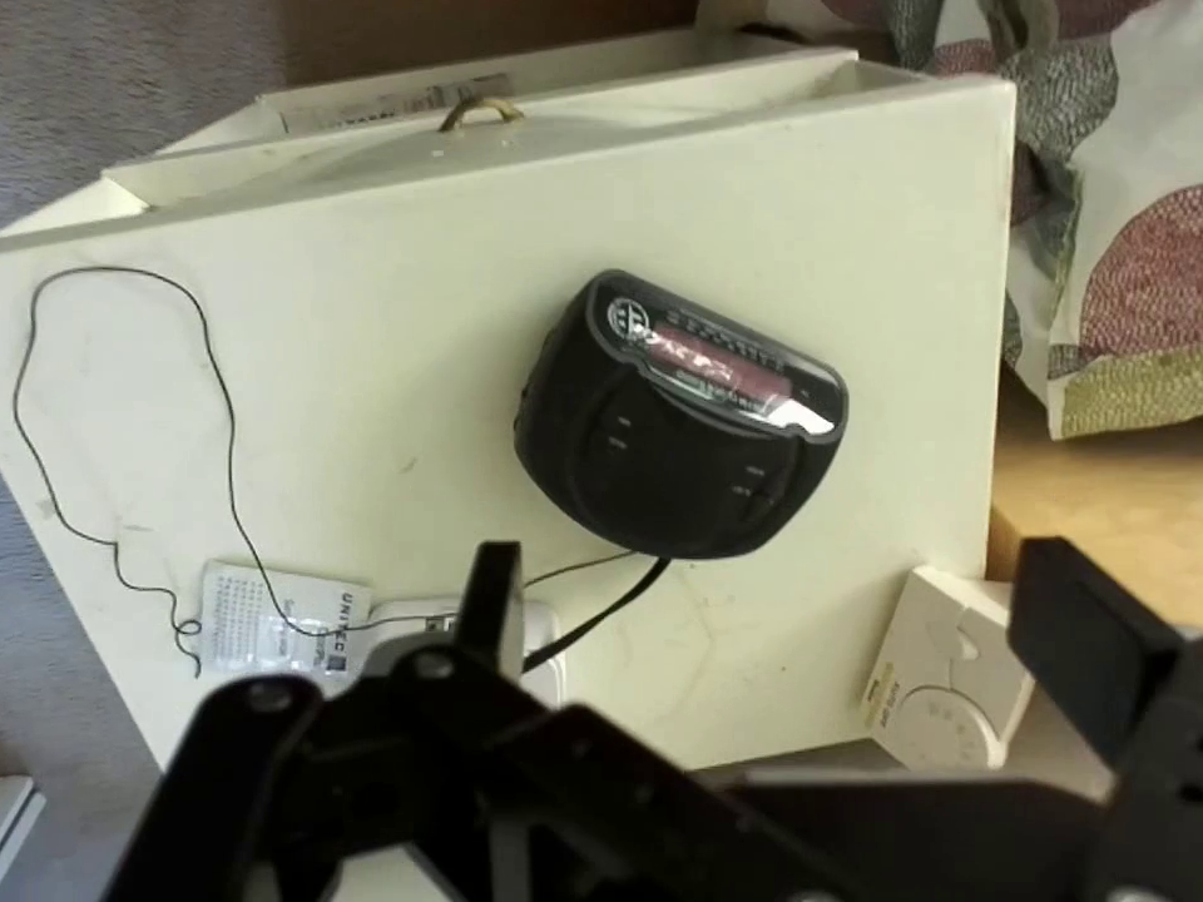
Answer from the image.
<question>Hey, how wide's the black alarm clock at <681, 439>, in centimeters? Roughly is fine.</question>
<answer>To fit around the black alarm clock at <681, 439>, the fingers should spread 14 cm.</answer>
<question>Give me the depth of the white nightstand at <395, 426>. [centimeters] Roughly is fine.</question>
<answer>The camera sees the white nightstand at <395, 426> at a depth of 42 cm.</answer>
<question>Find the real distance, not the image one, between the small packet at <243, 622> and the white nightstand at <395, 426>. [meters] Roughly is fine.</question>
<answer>The direct distance between the small packet at <243, 622> and the white nightstand at <395, 426> works out to 0.13 m.</answer>
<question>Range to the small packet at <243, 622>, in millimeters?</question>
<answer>From where the picture was taken, the small packet at <243, 622> is about 454 mm away.</answer>
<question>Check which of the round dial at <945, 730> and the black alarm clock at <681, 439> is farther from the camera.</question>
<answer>For the round dial at <945, 730> versus the black alarm clock at <681, 439>, the deeper object is the round dial.</answer>
